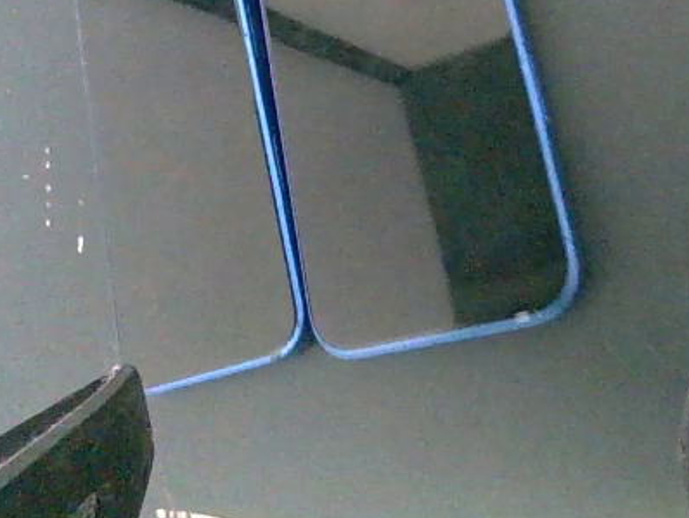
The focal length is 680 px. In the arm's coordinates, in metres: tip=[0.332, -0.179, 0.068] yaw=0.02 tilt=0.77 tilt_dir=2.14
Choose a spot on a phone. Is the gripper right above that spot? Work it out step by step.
Phone: at (433, 226)
Going straight down, the gripper lands at: (545, 378)
Error right in the image ≈ -0.026 m
Error up in the image ≈ 0.035 m
Image right, in the arm's axes = (cos(yaw), sin(yaw)) = (cos(0.02), sin(0.02)) = (1.000, 0.020)
Image up, in the arm's axes = (-sin(yaw), cos(yaw)) = (-0.020, 1.000)
Move = error right * image right + error up * image up = -0.026 * (1.000, 0.020) + 0.035 * (-0.020, 1.000) = (-0.027, 0.034) m
Goal = tip + move = (0.332, -0.179) + (-0.027, 0.034) = (0.305, -0.145) m
Length of the move = sqrt((-0.027)^2 + 0.034^2) = 0.043 m
Lined up (within 0.02 m)? 0.043 >= 0.02, so no
